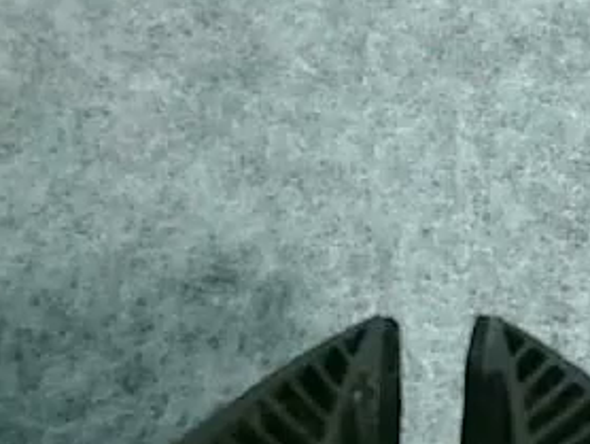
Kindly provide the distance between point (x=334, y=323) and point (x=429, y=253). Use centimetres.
2.1 cm.
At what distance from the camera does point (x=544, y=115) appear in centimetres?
18.2 cm.
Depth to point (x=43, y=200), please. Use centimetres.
16.9 cm.
